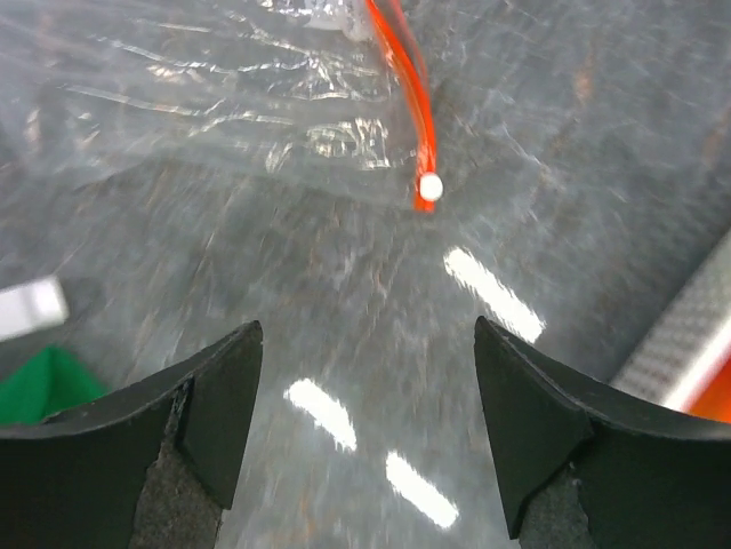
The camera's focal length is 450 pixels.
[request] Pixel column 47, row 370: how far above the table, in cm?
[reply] 1.8
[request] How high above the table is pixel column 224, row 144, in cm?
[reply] 0.0
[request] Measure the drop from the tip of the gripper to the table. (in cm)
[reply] 15.7
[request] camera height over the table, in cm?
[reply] 30.6
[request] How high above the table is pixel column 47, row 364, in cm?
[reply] 1.7
